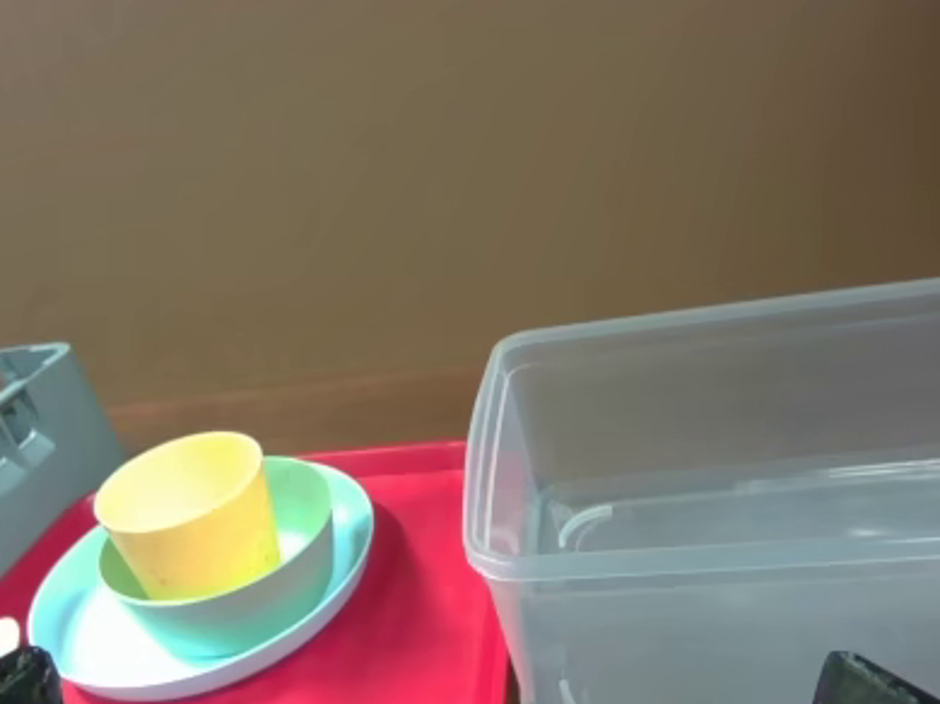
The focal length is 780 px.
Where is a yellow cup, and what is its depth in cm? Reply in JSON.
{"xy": [184, 502], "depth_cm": 34.9}
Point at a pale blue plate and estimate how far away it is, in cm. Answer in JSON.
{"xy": [114, 659], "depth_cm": 37.6}
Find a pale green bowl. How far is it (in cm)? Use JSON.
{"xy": [220, 623], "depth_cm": 34.7}
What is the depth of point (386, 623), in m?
0.374
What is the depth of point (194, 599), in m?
0.339
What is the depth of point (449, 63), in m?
0.541
